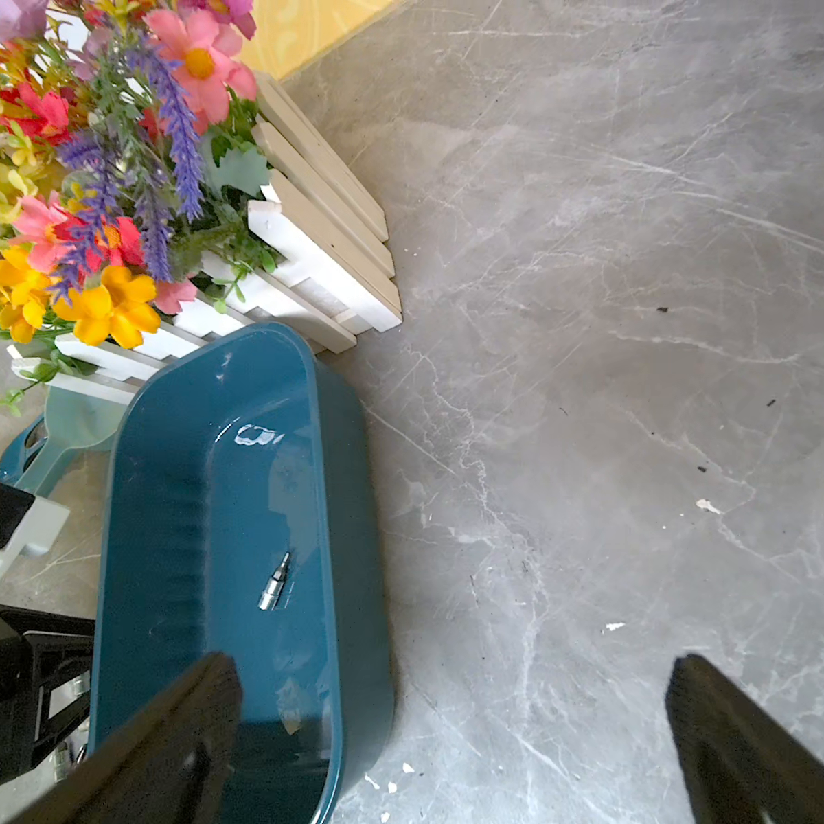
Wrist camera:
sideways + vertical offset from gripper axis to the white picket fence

7.3 cm left, 2.3 cm up

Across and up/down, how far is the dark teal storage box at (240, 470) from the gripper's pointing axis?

15.1 cm left, 9.7 cm down

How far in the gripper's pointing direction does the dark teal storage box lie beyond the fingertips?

about 21.9 cm

